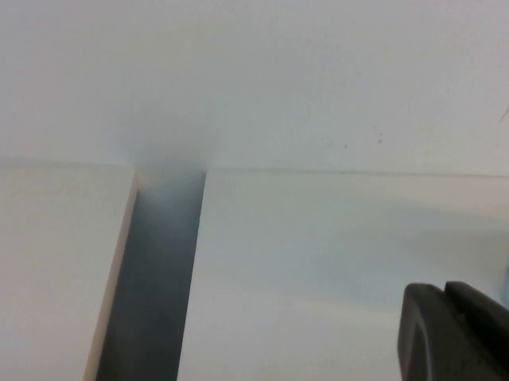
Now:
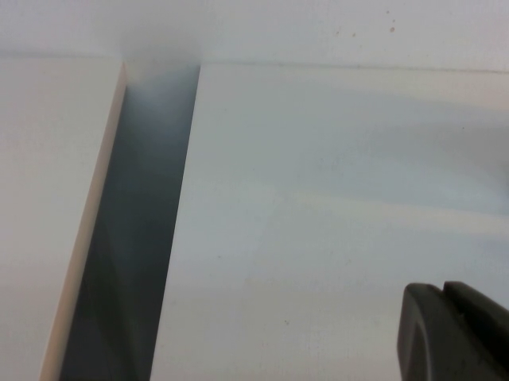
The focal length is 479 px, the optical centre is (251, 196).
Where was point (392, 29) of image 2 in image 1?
[380, 141]
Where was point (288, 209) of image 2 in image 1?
[288, 315]
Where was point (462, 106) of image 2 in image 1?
[449, 210]
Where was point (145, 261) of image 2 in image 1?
[150, 357]
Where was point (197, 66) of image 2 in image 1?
[203, 173]
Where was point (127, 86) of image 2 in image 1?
[138, 191]
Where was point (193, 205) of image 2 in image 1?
[199, 313]
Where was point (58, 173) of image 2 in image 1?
[73, 282]
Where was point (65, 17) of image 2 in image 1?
[85, 134]
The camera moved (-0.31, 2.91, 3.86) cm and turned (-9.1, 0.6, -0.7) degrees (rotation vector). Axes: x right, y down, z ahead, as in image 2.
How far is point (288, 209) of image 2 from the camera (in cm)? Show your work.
In image 1: (288, 315)
Lens distortion: small
With the camera's turn undone = (288, 315) rotated by (9.1, -0.6, 0.7) degrees = (281, 237)
Disparity in y = 237 − 209 = 28 px
Pixels from centre = 237 − 196 = 41 px
Depth = (focal length × move down − pixels from centre × move ahead) / disparity = (479 × 2.91 − 41 × 3.86) / 28 = (1393.89 − 158.26) / 28 = 1235.63 / 28 = 44.1 cm
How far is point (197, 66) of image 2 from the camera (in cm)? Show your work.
In image 1: (203, 173)
Lens distortion: small
With the camera's turn undone = (203, 173) rotated by (9.1, -0.6, 0.7) degrees = (198, 95)
Disparity in y = 95 − 66 = 29 px
Pixels from centre = 95 − 196 = -101 px
Depth = (focal length × move down − pixels from centre × move ahead) / disparity = (479 × 2.91 − (-101) × 3.86) / 29 = (1393.89 − (-389.86)) / 29 = 1783.75 / 29 = 61.5 cm
